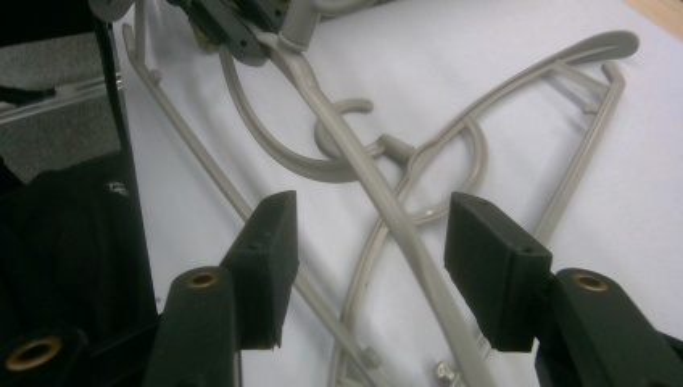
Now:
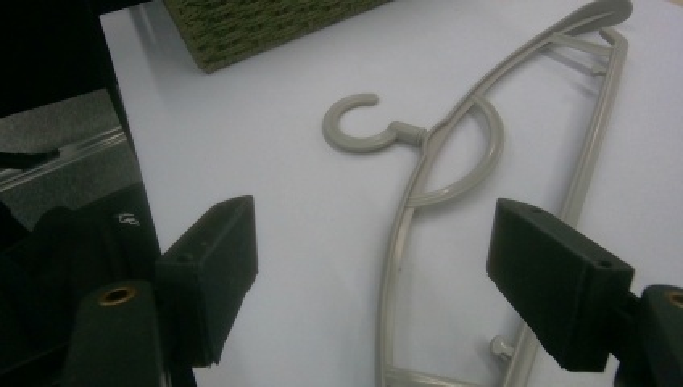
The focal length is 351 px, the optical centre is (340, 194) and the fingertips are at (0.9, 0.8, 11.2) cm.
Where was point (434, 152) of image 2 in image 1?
[418, 171]
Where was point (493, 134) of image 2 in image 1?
[477, 160]
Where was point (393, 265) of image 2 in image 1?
[361, 278]
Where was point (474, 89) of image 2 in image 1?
[468, 110]
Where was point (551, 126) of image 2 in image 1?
[536, 158]
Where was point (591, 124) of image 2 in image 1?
[574, 160]
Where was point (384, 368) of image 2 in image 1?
[336, 379]
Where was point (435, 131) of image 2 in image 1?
[423, 150]
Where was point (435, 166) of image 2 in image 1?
[418, 186]
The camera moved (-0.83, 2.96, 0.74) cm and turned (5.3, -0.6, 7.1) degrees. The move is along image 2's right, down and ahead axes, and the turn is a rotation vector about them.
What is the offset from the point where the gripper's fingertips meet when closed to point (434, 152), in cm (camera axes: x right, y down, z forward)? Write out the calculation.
In image 1: (418, 171)
Lens distortion: small
With the camera's turn undone = (418, 171) rotated by (-5.3, 0.6, -7.1) degrees = (420, 194)
Shift in y = 194 - 152 = 42 px
Pixels from centre = 194 - 194 = 0 px
Depth = (focal length * move down - pixels from centre * move ahead) / shift = (351 * 2.96 - 0 * 0.74) / 42 = (1038.96 - 0) / 42 = 1038.96 / 42 = 24.7 cm
Right of the camera = (x - centre x) * depth / focal length = (434 - 340) * 24.7 / 351 = 6.6 cm
Down from the camera = (y - centre y) * depth / focal length = (152 - 194) * 24.7 / 351 = -3.0 cm
From the fingertips = (right, down, depth) - fingertips = (6.6, -3.0, 24.7) - (0.9, 0.8, 11.2) = (5.7, -3.8, 13.5) cm
Between the fingers? no
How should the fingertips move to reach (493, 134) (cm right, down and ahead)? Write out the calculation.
In image 1: (477, 160)
Lens distortion: small
With the camera's turn undone = (477, 160) rotated by (-5.3, 0.6, -7.1) degrees = (477, 176)
Shift in y = 176 - 134 = 42 px
Pixels from centre = 176 - 194 = -18 px
Depth = (focal length * move down - pixels from centre * move ahead) / shift = (351 * 2.96 - (-18) * 0.74) / 42 = (1038.96 - (-13.32)) / 42 = 1052.28 / 42 = 25.1 cm
Right of the camera = (x - centre x) * depth / focal length = (493 - 340) * 25.1 / 351 = 10.9 cm
Down from the camera = (y - centre y) * depth / focal length = (134 - 194) * 25.1 / 351 = -4.3 cm
From the fingertips = (right, down, depth) - fingertips = (10.9, -4.3, 25.1) - (0.9, 0.8, 11.2) = (10.0, -5.1, 13.9) cm
Between the fingers? no
